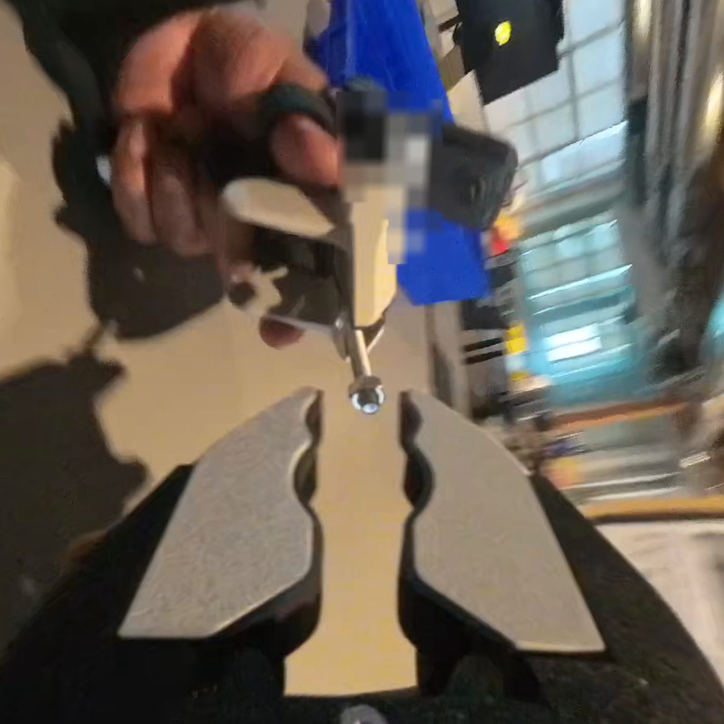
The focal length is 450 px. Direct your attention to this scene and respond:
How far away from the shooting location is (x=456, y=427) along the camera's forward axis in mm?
105

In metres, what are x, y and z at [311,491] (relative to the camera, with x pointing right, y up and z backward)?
(-0.012, -0.032, -0.105)

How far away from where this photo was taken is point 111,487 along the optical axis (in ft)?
0.616

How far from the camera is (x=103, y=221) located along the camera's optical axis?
22.4 centimetres

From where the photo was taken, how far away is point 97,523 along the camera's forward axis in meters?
0.178

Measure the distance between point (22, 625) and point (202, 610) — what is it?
13.9 cm

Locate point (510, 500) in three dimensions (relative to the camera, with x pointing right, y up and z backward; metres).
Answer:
(0.028, -0.027, -0.082)

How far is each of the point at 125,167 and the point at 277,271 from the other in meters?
0.071

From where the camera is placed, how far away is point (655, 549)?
51.4 cm

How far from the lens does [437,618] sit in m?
0.064

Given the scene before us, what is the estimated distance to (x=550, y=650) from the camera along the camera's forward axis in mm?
56

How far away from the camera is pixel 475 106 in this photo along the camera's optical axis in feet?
16.850

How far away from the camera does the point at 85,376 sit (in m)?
0.193

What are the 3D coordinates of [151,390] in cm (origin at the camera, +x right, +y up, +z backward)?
(-10.4, -1.6, -22.1)
